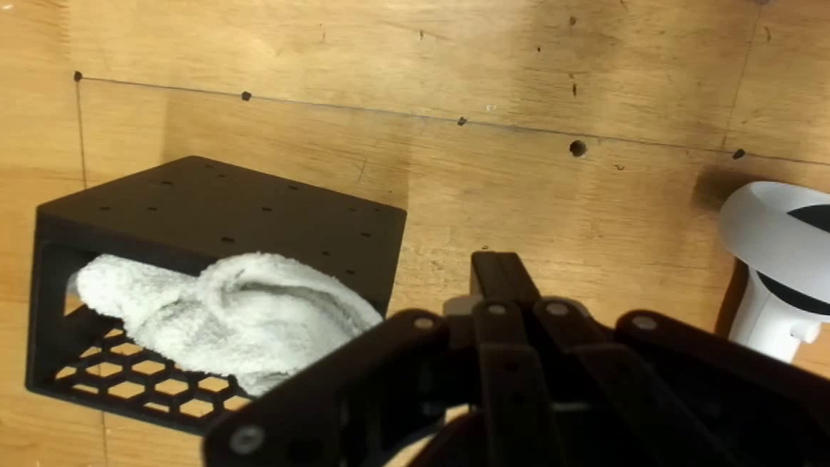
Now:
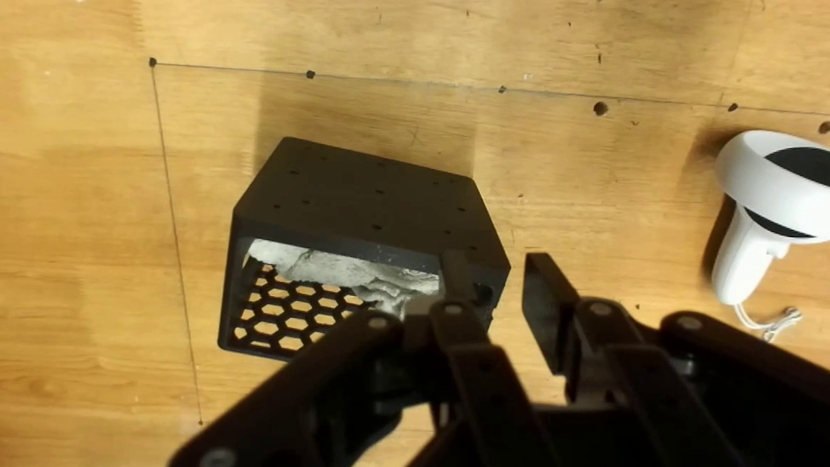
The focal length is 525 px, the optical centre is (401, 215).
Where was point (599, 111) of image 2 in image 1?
[576, 151]
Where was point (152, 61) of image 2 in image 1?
[77, 75]
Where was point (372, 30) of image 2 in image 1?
[314, 49]
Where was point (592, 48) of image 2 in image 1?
[566, 78]
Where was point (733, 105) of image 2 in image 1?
[739, 152]
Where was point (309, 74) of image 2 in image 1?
[245, 95]
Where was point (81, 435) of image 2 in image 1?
out of view
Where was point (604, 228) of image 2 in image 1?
[588, 294]
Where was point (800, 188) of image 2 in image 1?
[825, 248]
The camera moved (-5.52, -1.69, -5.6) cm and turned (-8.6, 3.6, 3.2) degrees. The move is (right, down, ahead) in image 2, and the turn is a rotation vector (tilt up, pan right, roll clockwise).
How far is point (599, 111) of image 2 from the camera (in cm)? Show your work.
In image 1: (576, 151)
Lens distortion: small
Without the rotation = (576, 151) rotated by (8.6, -3.6, -3.2) degrees = (539, 62)
Shift in x = 539 − 599 = -60 px
Pixels from centre = 539 − 401 = 138 px
Depth = (focal length × move right − pixels from centre × move ahead) ÷ shift = (525 × (-5.52) − 138 × (-5.6)) ÷ (-60) = (-2898 − (-772.8)) ÷ (-60) = -2125.2 ÷ (-60) = 35.4 cm
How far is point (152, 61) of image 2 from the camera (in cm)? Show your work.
In image 1: (77, 75)
Lens distortion: small
Without the rotation = (77, 75) rotated by (8.6, -3.6, -3.2) degrees = (0, 0)
Shift in x = 0 − 152 = -152 px
Pixels from centre = 0 − 401 = -401 px
Depth = (focal length × move right − pixels from centre × move ahead) ÷ shift = (525 × (-5.52) − (-401) × (-5.6)) ÷ (-152) = (-2898 − 2245.6) ÷ (-152) = -5143.6 ÷ (-152) = 33.8 cm
